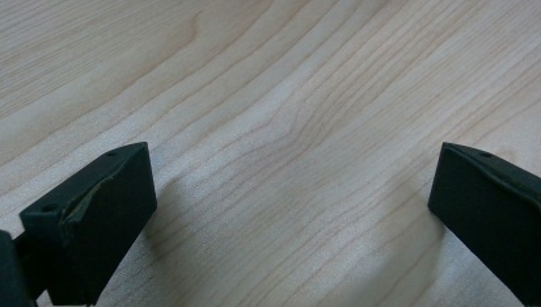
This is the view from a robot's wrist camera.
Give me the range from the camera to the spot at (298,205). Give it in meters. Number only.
0.087
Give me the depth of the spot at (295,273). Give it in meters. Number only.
0.080
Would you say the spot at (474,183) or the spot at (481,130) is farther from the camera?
spot at (481,130)
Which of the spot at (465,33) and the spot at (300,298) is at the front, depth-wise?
spot at (300,298)
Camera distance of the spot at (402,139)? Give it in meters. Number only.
0.097
